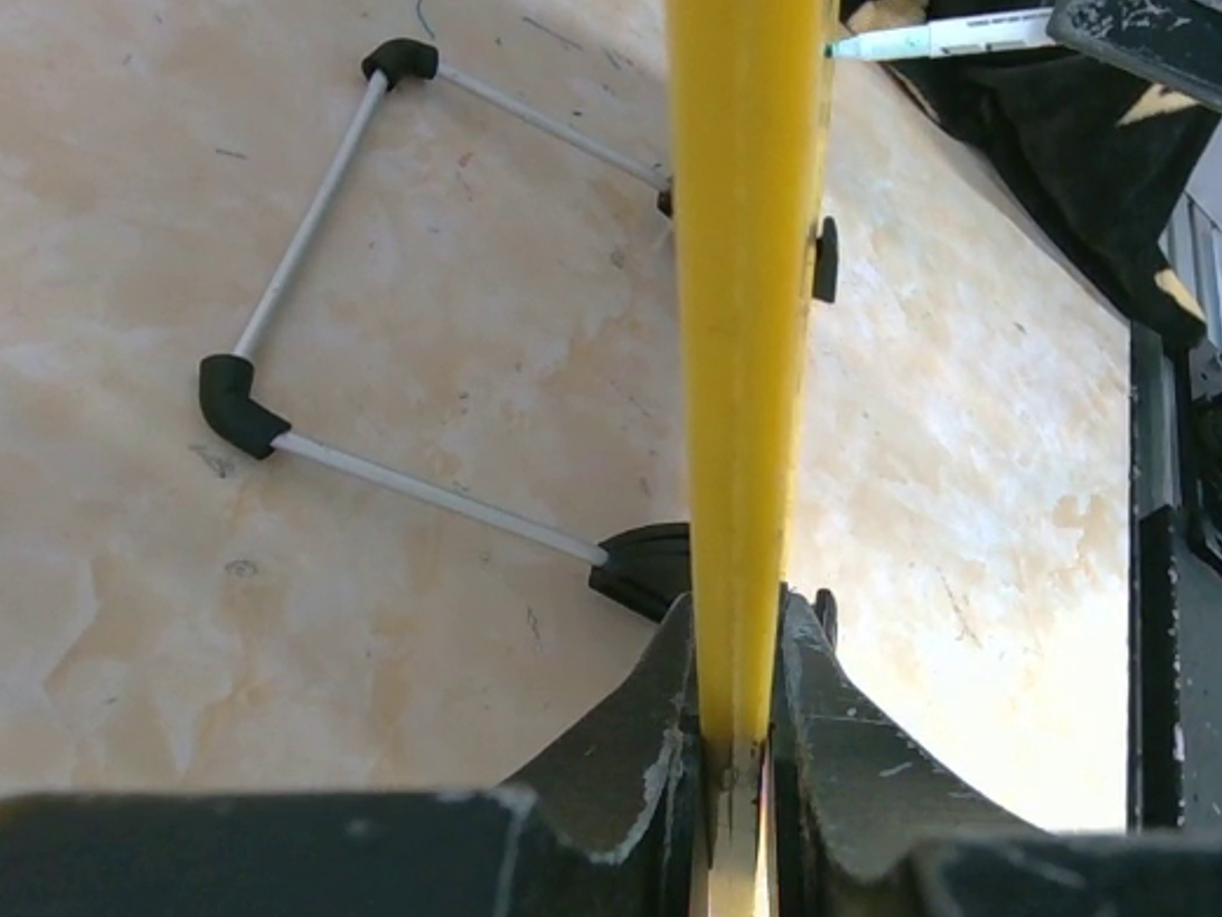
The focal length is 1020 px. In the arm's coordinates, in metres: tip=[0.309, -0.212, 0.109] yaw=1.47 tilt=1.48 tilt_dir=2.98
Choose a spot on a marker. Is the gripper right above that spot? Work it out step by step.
Marker: pixel (1000, 31)
Going straight down, the gripper lands at: (480, 801)
Gap right in the picture ≈ 0.082 m
Gap up in the picture ≈ 0.208 m
Picture right, in the arm's axes = (cos(yaw), sin(yaw)) = (cos(1.47), sin(1.47)) = (0.101, 0.995)
Picture up, in the arm's axes = (-sin(yaw), cos(yaw)) = (-0.995, 0.101)
Move = gap right · picture right + gap up · picture up = 0.082 · (0.101, 0.995) + 0.208 · (-0.995, 0.101) = (-0.199, 0.103) m
Goal = tip + move = (0.309, -0.212) + (-0.199, 0.103) = (0.110, -0.109) m
Distance to move = √((-0.199)² + 0.103²) = 0.224 m
Lined up (within 0.02 m)? 0.224 ≥ 0.02, so no
